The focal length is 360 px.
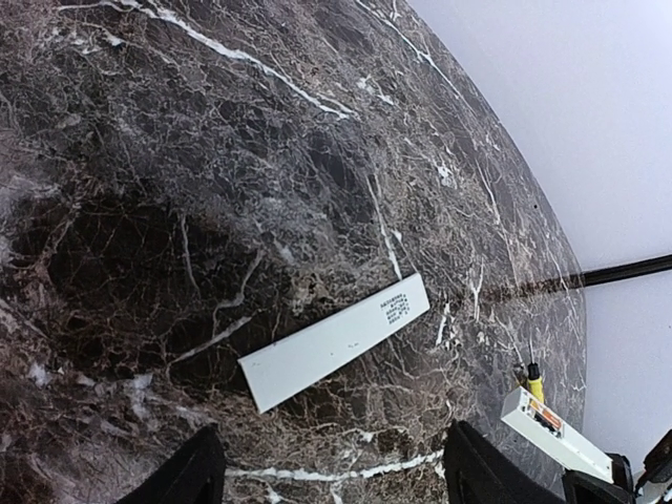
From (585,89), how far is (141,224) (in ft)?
2.02

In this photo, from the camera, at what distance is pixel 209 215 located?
16.5 centimetres

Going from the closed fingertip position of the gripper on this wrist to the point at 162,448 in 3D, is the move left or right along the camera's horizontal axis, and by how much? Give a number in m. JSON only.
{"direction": "left", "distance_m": 0.072}

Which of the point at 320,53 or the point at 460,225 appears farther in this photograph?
the point at 460,225

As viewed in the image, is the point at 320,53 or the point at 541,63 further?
the point at 541,63

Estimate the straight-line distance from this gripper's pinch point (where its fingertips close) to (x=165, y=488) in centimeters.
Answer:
5.0

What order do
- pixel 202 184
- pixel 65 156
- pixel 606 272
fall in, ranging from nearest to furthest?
pixel 65 156 → pixel 202 184 → pixel 606 272

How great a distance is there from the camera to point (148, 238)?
0.14 m

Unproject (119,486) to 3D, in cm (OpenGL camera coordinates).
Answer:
(-8.5, -9.6, -10.9)

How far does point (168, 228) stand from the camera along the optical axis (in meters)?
0.15

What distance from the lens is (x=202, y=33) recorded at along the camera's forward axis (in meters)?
0.18

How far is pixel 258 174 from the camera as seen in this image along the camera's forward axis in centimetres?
18.9

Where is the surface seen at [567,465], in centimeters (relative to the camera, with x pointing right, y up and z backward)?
(21.7, -19.1, -23.6)

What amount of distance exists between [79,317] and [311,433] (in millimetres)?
128

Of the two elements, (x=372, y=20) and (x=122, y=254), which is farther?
(x=372, y=20)

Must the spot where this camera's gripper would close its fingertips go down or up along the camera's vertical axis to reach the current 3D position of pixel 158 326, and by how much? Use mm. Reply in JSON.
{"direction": "up", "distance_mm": 23}

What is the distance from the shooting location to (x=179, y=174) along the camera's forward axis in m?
0.16

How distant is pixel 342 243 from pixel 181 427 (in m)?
0.14

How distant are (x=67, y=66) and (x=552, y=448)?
1.408 ft

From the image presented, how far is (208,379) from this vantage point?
0.487ft

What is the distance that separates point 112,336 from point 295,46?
21.9 cm

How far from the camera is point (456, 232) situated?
316mm

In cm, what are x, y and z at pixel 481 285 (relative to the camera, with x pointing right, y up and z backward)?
(15.2, -3.1, -33.3)

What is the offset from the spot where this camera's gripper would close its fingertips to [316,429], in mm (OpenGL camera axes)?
(-8, -41, -86)

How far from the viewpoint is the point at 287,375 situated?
0.557 ft

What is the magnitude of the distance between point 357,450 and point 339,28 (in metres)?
0.32

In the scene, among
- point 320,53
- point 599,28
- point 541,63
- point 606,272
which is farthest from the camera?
point 606,272
